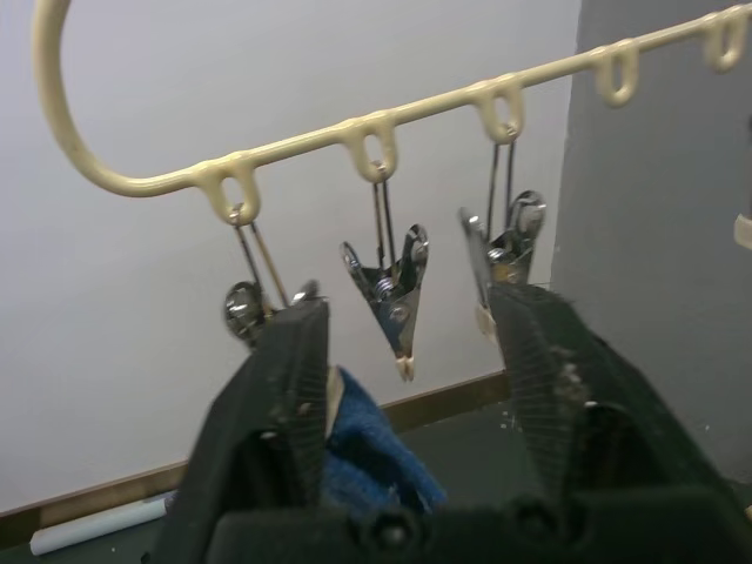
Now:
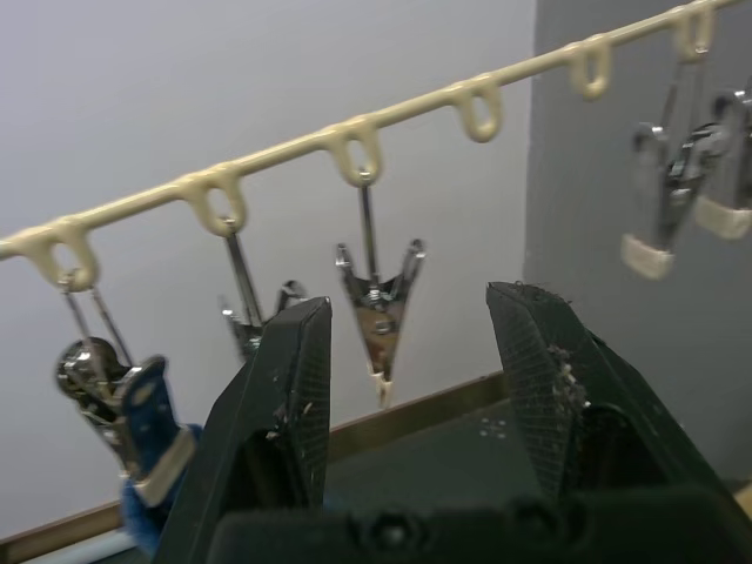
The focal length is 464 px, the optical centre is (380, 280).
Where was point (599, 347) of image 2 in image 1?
on the gripper
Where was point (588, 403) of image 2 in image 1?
on the gripper
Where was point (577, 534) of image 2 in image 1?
on the gripper
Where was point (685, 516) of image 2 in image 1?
on the gripper
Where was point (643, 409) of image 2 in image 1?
on the gripper
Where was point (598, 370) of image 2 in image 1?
on the gripper
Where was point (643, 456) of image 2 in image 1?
on the gripper
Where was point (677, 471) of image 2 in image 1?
on the gripper
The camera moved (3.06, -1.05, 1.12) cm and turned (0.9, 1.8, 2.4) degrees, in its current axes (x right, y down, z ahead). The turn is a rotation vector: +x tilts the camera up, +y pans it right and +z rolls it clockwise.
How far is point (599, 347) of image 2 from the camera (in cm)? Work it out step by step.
Same point in image 1: it moves with the camera, so can't triangulate
Depth by eye ~ 7.4 cm
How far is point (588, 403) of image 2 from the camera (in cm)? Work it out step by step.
Same point in image 1: it moves with the camera, so can't triangulate
Depth by eye ~ 6.5 cm
